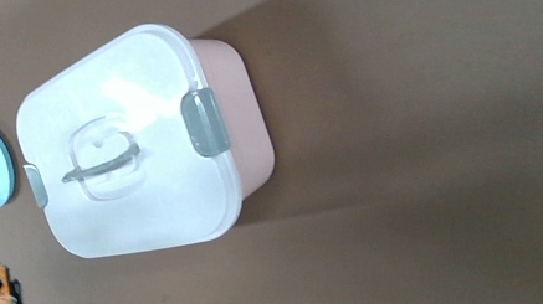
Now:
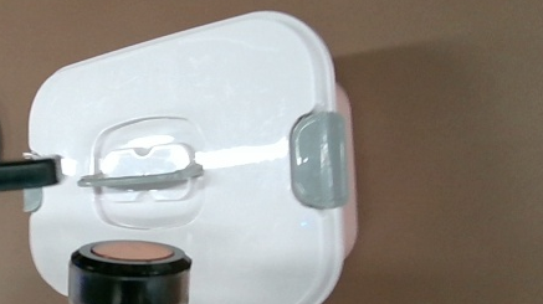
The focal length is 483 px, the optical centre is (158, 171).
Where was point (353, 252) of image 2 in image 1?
[275, 165]
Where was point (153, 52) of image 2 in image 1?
[81, 72]
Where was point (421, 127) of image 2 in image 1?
[296, 60]
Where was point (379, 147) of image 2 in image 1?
[273, 82]
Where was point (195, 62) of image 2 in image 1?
[110, 73]
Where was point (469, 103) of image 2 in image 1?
[321, 34]
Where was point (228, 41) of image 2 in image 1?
[124, 53]
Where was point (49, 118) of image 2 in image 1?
[31, 136]
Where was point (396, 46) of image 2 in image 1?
[262, 2]
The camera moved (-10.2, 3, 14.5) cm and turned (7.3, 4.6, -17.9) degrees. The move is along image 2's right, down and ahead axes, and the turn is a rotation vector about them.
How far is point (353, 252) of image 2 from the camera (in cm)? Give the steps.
Same point in image 1: (275, 165)
Lens distortion: small
Corrected for the turn = (275, 165) rotated by (-7.3, -4.6, 17.9) degrees = (223, 256)
Parallax in x = 223 - 353 = -130 px
Pixels from centre = 223 - 158 = 65 px
Depth = (focal length * move right - pixels from centre * move ahead) / parallax = (483 * (-10.2) - 65 * 14.5) / (-130) = (-4926.6 - 942.5) / (-130) = -5869.1 / (-130) = 45.1 cm
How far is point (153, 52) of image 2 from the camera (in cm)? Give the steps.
Same point in image 1: (81, 72)
Lens distortion: small
Corrected for the turn = (81, 72) rotated by (-7.3, -4.6, 17.9) degrees = (68, 108)
Parallax in x = 68 - 153 = -85 px
Pixels from centre = 68 - 158 = -90 px
Depth = (focal length * move right - pixels from centre * move ahead) / parallax = (483 * (-10.2) - (-90) * 14.5) / (-85) = (-4926.6 - (-1305)) / (-85) = -3621.6 / (-85) = 42.6 cm
